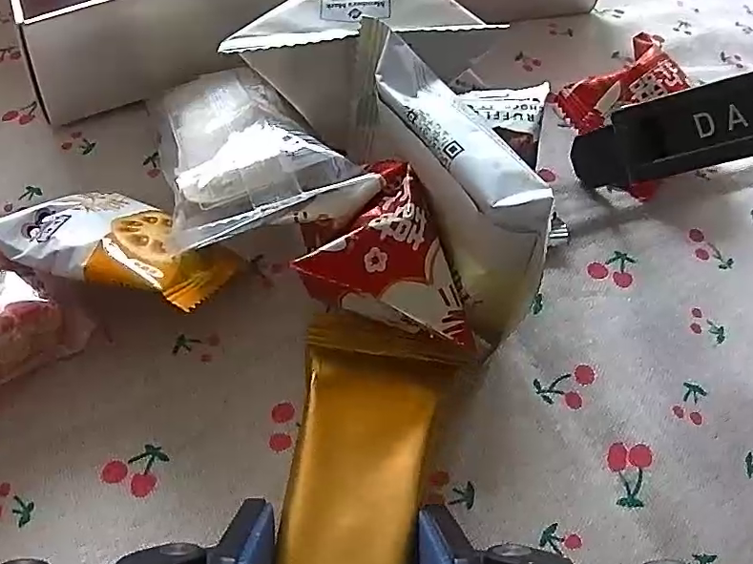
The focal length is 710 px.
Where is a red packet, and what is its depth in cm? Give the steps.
Location: (384, 270)
Endpoints: (311, 296), (443, 248)
Apparent size = sqrt((443 - 311)^2 + (296 - 248)^2) = 140 px
True size ≈ 3.5 cm
Depth = focal length * true size / apparent size = 710 * 3.5 / 140 = 17.8 cm
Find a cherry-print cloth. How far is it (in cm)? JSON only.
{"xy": [728, 386], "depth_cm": 18.9}
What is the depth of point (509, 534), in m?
0.167
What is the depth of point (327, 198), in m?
0.176
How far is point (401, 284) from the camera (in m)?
0.172
